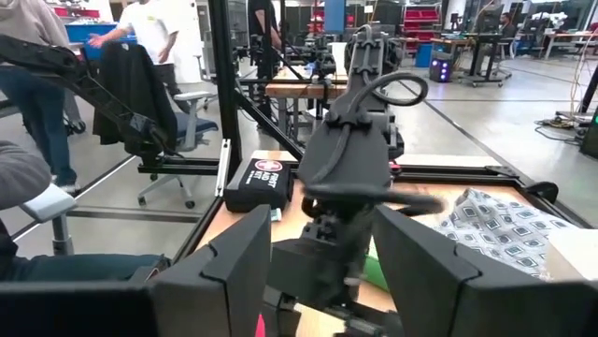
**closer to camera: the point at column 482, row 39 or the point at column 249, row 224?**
It's the point at column 249, row 224.

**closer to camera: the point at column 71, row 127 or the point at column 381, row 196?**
It's the point at column 381, row 196.

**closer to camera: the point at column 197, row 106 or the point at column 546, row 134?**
It's the point at column 197, row 106.

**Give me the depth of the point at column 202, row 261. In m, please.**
Estimated at 0.06 m.

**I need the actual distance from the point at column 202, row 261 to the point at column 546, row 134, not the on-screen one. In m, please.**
Close to 4.45 m.

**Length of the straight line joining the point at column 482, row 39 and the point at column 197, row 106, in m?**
roughly 5.06 m

